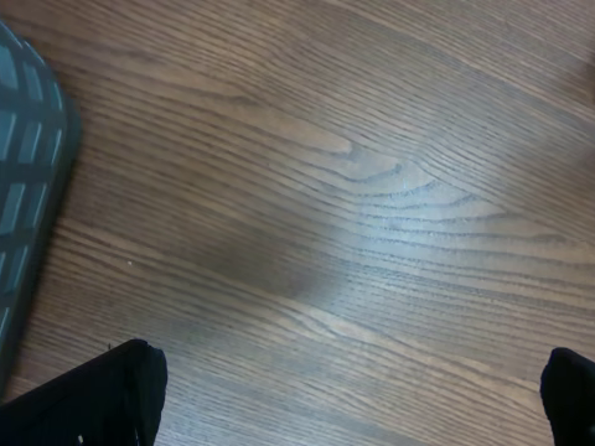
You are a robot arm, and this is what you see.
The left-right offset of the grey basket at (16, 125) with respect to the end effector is 6.0 inches left.
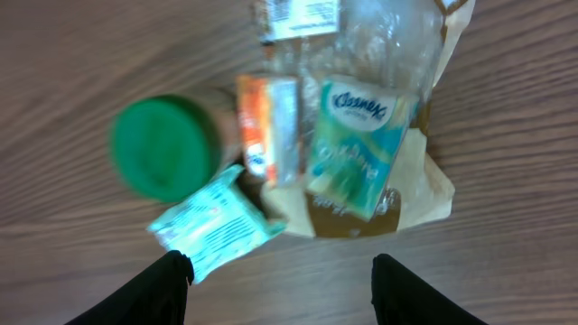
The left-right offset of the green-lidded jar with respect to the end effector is 2.6 inches left.
